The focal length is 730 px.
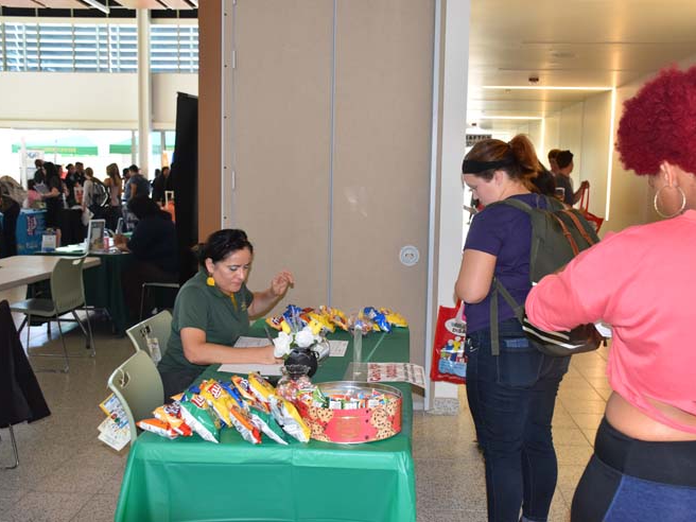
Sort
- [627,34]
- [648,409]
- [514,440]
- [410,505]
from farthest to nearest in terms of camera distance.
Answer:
[627,34]
[514,440]
[410,505]
[648,409]

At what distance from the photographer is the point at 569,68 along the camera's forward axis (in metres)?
11.6

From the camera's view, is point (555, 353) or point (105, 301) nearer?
point (555, 353)

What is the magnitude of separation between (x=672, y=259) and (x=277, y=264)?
3435 millimetres

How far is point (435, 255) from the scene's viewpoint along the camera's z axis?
440cm

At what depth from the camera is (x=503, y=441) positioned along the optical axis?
7.78 feet

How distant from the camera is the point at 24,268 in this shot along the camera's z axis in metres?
5.71

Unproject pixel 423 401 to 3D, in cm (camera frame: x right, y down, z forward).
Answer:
(48, 89, 464)

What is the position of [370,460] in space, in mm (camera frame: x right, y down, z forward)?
(58, 507, 1851)

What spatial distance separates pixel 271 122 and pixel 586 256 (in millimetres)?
3367

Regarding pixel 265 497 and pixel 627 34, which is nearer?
pixel 265 497

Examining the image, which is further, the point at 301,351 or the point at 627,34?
the point at 627,34

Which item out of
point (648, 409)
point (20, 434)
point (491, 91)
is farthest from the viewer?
point (491, 91)

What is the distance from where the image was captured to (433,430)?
14.0 feet

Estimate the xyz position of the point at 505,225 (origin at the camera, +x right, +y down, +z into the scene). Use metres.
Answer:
(0.49, -0.11, 2.28)

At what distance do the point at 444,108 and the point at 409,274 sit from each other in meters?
1.02

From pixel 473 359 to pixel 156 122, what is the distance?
16.4 meters

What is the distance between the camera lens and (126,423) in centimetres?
236

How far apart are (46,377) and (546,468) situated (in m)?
3.95

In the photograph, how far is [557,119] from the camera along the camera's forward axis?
2061 centimetres

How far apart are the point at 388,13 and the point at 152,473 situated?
10.7 feet

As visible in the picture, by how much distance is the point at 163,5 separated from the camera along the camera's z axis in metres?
13.0

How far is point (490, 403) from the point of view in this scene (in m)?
2.36
